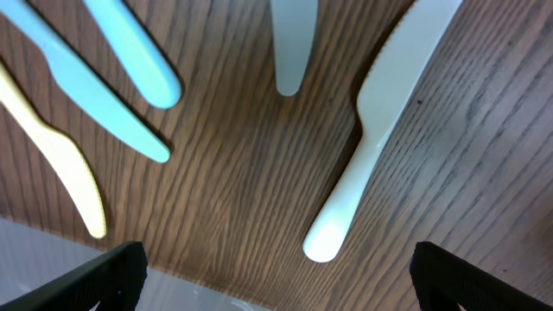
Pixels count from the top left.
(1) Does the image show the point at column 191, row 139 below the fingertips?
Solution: No.
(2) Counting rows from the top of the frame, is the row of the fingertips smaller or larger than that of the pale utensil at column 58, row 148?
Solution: The row number is larger for the fingertips.
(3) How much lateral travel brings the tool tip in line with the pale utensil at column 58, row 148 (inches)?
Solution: Maybe 5.2 inches left.
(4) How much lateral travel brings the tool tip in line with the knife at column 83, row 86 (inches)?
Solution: Maybe 4.1 inches left.
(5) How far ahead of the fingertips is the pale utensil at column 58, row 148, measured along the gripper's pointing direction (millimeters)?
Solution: About 84 millimeters, forward only.
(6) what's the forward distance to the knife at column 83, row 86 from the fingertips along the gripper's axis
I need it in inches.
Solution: 3.2 inches from the fingertips.
